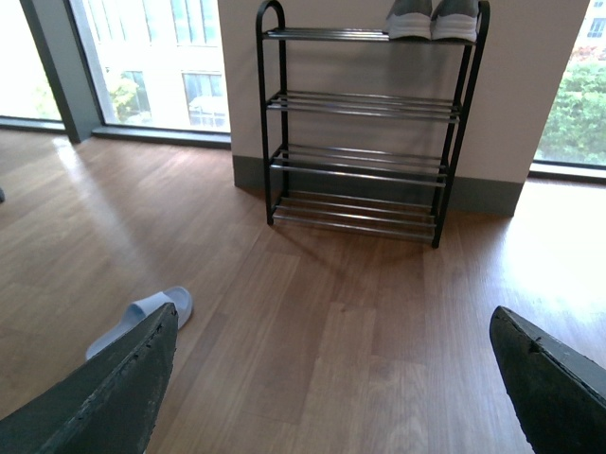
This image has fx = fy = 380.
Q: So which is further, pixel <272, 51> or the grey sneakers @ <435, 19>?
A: pixel <272, 51>
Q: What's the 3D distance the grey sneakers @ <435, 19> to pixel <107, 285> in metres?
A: around 0.940m
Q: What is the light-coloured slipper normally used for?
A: Wearing on the foot indoors
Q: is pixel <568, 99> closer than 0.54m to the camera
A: no
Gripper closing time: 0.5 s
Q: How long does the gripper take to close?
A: 0.5 s
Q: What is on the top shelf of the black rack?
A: A pair of grey sneakers
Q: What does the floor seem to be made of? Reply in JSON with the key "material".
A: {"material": "wood"}
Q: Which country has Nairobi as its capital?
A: Kenya
